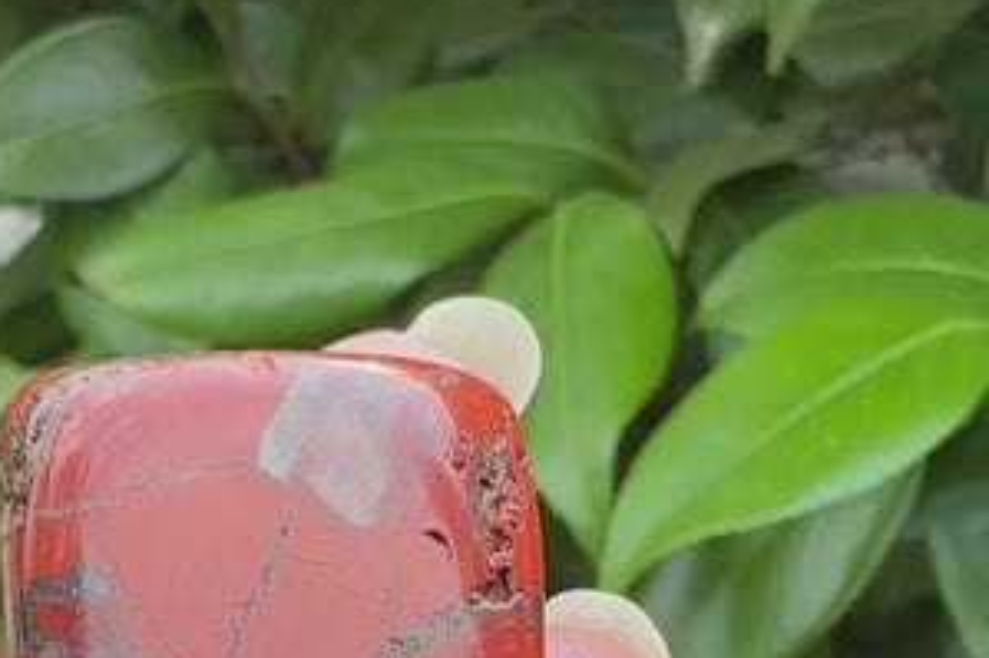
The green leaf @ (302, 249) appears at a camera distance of 51 cm.
